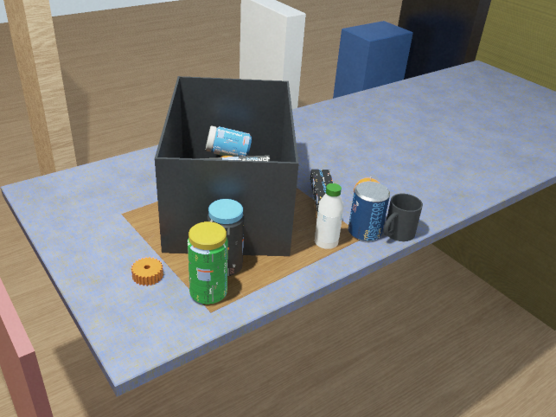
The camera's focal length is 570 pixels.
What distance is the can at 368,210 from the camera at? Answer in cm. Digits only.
116.5
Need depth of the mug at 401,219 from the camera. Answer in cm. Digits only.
119.2
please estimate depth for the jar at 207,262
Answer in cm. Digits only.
96.9
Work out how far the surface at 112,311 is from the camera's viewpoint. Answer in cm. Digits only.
100.6
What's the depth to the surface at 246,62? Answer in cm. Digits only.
251.7
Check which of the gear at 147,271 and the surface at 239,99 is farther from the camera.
surface at 239,99
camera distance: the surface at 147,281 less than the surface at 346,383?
Yes
